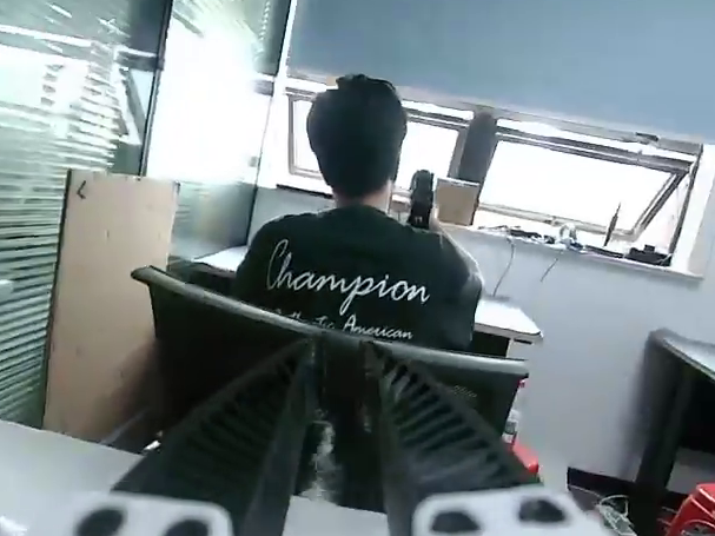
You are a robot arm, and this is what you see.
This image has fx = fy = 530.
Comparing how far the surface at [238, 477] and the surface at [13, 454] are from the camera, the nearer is the surface at [238, 477].
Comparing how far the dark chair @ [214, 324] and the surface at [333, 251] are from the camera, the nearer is the dark chair @ [214, 324].
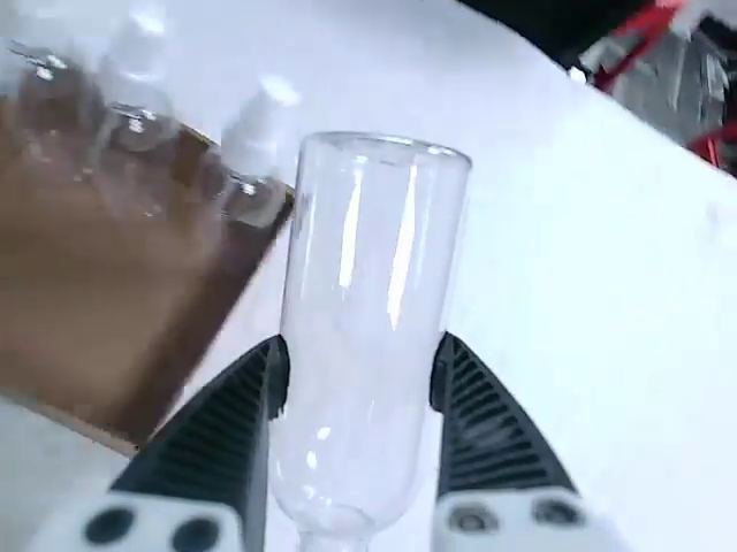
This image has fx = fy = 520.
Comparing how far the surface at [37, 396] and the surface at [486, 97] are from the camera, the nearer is the surface at [37, 396].
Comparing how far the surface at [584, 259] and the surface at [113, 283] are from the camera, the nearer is the surface at [113, 283].
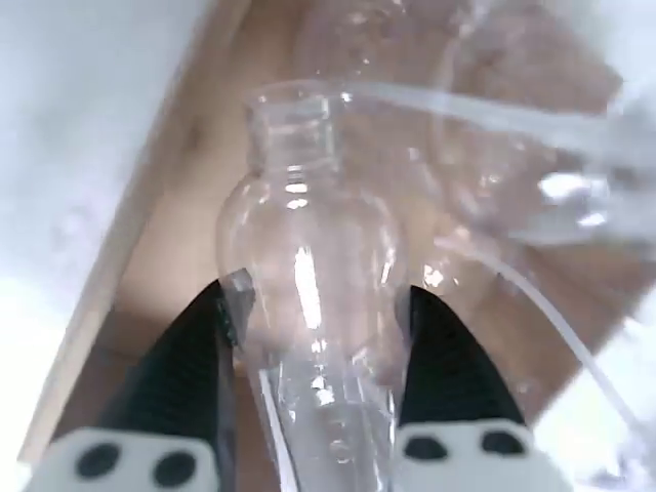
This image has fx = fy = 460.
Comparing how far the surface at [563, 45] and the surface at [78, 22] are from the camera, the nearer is the surface at [78, 22].
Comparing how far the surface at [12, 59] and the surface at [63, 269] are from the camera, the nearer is the surface at [12, 59].
